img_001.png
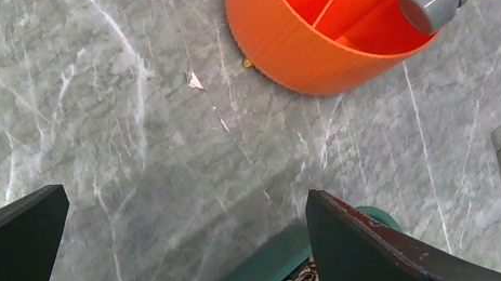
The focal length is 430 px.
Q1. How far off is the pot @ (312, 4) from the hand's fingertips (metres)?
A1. Looks like 0.205 meters.

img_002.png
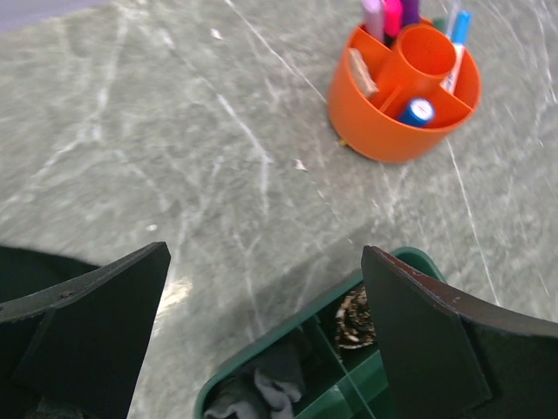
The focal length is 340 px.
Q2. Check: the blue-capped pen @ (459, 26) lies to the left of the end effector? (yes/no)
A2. No

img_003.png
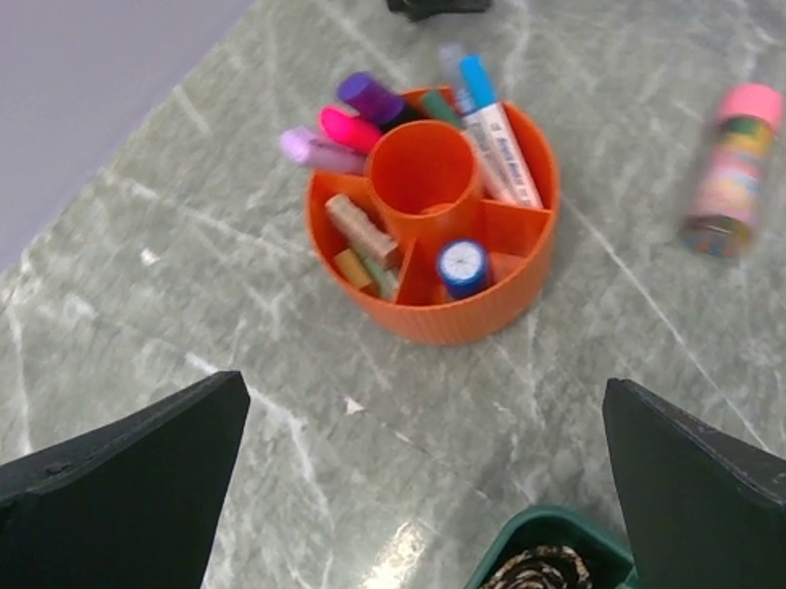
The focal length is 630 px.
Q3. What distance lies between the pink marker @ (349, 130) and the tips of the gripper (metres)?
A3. 0.250 meters away.

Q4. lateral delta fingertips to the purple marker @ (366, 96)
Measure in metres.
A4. Looks like 0.044 meters left.

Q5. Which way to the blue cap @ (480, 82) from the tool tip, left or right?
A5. Pretty sure it's right.

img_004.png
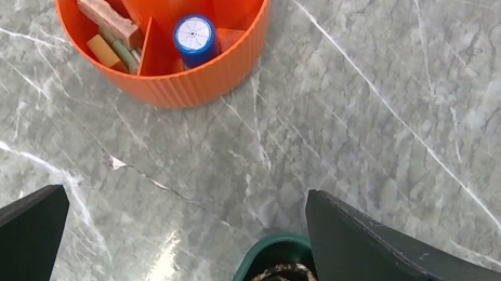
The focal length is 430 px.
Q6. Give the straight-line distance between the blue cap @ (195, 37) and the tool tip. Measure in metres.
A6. I estimate 0.151 meters.

